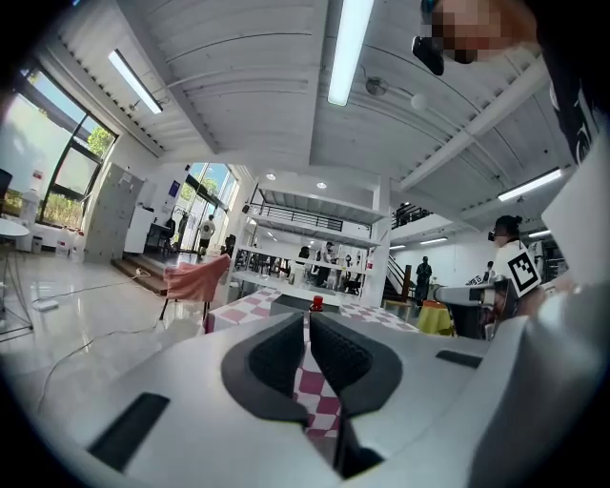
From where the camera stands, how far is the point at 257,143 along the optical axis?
2.287m

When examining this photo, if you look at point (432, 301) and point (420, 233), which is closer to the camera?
point (432, 301)

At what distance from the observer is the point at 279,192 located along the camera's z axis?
1877 mm

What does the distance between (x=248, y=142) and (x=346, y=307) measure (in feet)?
9.901

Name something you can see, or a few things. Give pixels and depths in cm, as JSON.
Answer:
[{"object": "bottle", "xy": [316, 304], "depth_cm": 44.1}]

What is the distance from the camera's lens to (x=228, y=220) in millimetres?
6816

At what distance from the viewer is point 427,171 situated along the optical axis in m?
1.730

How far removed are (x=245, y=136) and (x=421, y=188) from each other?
3.611 m

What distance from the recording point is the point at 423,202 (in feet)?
8.332

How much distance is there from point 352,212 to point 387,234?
61.4 cm

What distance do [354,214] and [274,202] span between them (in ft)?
4.320

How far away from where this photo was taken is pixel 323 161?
2.482 metres

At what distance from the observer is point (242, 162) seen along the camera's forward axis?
8.324 feet

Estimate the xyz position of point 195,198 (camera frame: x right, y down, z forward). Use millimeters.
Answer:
(-4092, -1677, 4526)

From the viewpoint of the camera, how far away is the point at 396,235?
205.00 inches

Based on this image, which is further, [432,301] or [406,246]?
[406,246]

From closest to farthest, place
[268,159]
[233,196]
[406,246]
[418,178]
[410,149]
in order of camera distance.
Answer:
1. [410,149]
2. [418,178]
3. [268,159]
4. [406,246]
5. [233,196]

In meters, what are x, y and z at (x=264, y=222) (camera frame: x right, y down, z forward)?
(-0.603, -0.310, 2.094)
